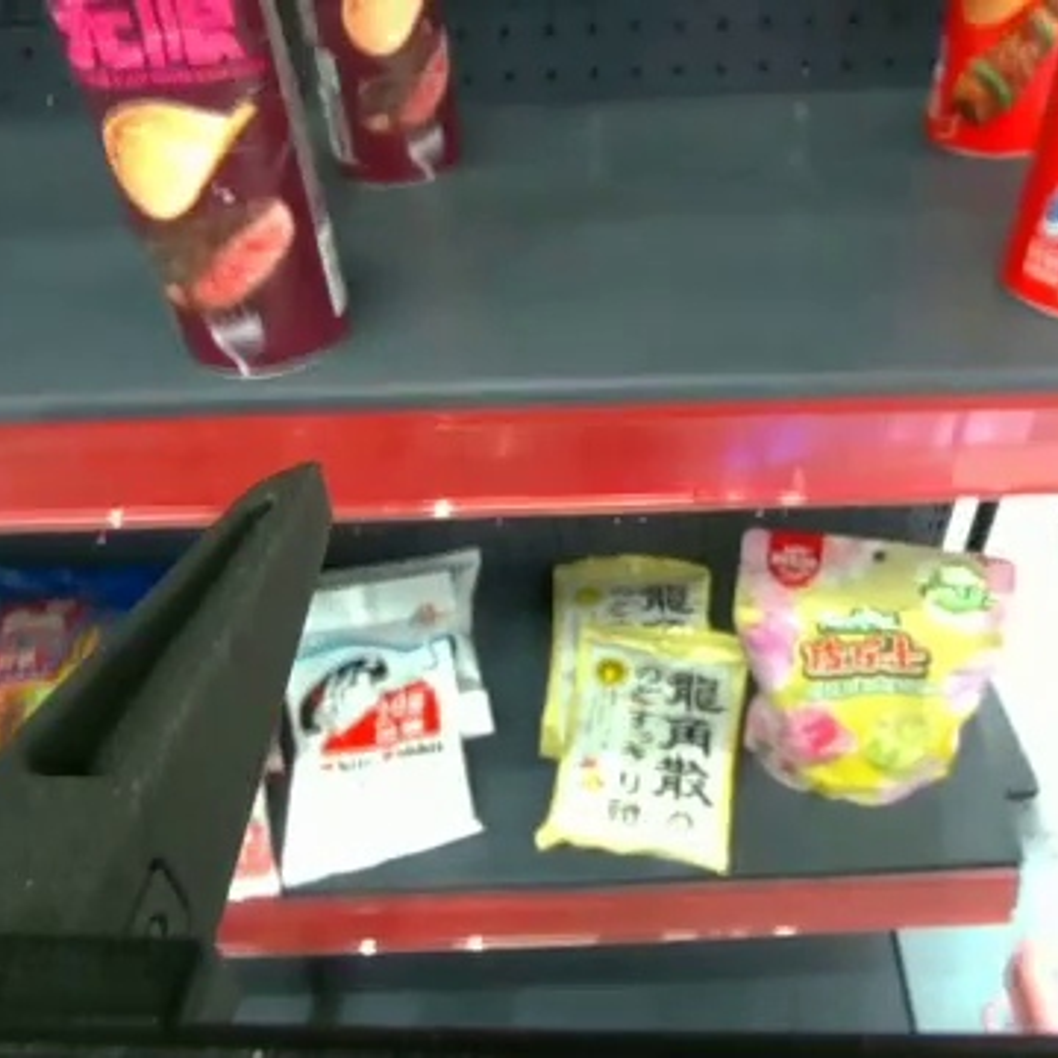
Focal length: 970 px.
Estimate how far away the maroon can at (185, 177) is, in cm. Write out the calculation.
True size ~ 6.1 cm
Edges: (124, 201), (297, 134)
Apparent size = sqrt((297 - 124)**2 + (201 - 134)**2) = 186 px
Distance from the camera = focal length * true size / apparent size = 970 * 6.1 / 186 = 31.8 cm
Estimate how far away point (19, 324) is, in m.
0.40
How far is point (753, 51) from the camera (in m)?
0.56
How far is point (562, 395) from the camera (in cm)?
35.5
